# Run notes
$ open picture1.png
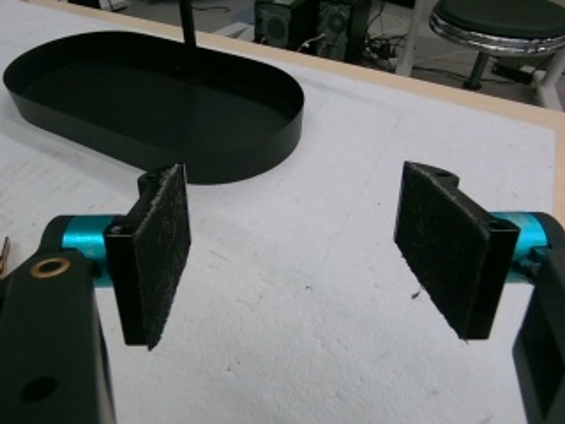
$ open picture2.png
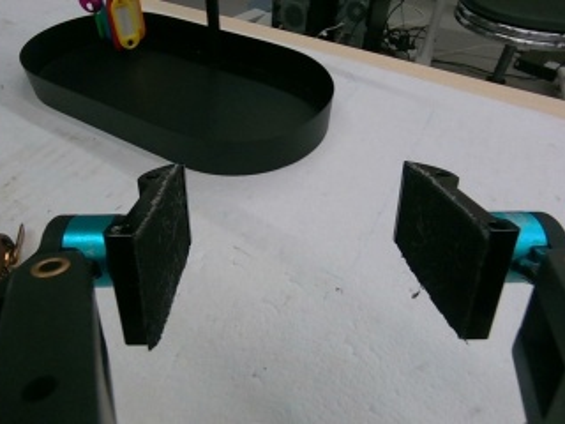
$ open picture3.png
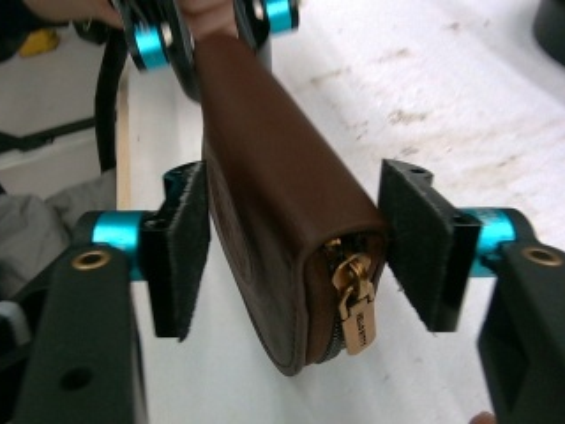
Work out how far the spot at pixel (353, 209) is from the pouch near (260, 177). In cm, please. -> Somewhere around 2.5 cm.
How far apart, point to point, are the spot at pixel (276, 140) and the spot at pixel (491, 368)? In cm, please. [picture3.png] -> My estimate is 7.1 cm.
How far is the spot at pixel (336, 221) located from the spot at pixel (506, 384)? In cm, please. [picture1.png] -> It comes to 12.6 cm.
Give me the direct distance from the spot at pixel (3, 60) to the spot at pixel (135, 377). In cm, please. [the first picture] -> Around 43.2 cm.
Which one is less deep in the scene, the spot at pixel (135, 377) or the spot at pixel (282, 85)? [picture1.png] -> The spot at pixel (135, 377) is nearer.
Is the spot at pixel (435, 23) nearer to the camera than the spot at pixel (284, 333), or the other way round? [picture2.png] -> The spot at pixel (284, 333) is the nearer one.
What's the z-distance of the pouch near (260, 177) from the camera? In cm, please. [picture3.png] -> Depth: 9.8 cm.
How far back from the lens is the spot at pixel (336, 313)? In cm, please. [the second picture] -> It's roughly 19.9 cm from the lens.
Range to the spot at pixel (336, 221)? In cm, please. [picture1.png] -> Depth: 26.0 cm.
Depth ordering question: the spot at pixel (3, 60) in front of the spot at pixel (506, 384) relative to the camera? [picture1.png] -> No
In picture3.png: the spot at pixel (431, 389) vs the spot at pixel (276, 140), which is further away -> That would be the spot at pixel (431, 389).
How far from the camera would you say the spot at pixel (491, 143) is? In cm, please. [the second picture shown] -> Somewhere near 30.8 cm.
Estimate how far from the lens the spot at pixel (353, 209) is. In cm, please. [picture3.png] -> It's 9.1 cm away.
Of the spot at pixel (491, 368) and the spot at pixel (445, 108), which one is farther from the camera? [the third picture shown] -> The spot at pixel (445, 108), by depth.
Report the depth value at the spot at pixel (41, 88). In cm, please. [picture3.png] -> 189.7 cm, roughly.
